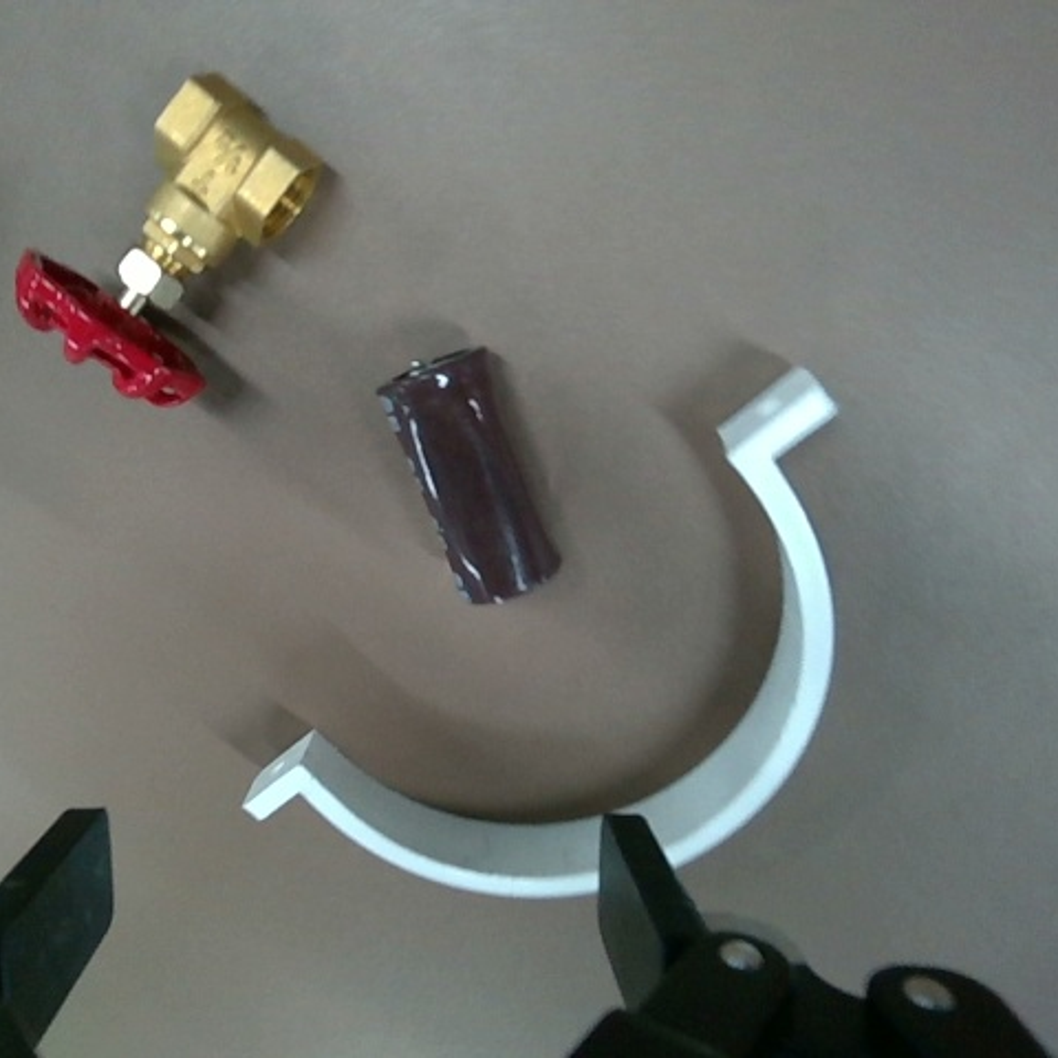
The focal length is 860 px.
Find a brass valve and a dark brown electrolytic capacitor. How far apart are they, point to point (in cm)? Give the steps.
Brass valve: at (236, 181), depth: about 20.1 cm
Dark brown electrolytic capacitor: at (441, 408), depth: about 21.5 cm
Gap in the image plane: about 7.1 cm
Depth gap = 21.5 - 20.1 = 1.4 cm
Straight-line distance = sqrt(gap in the image plane^2 + depth gap^2) = sqrt(7.1^2 + 1.4^2) = 7.2 cm
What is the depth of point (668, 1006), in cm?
9.3
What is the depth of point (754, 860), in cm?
26.5
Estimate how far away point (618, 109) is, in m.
0.202
